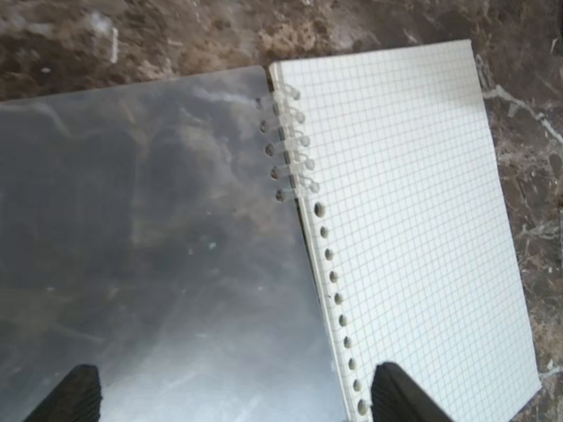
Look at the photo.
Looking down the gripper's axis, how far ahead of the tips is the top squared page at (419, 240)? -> Around 9.5 cm to go.
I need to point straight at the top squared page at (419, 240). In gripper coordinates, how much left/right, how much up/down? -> You'd move 9.9 cm right and 2.6 cm down.
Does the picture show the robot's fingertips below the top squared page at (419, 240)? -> Yes.
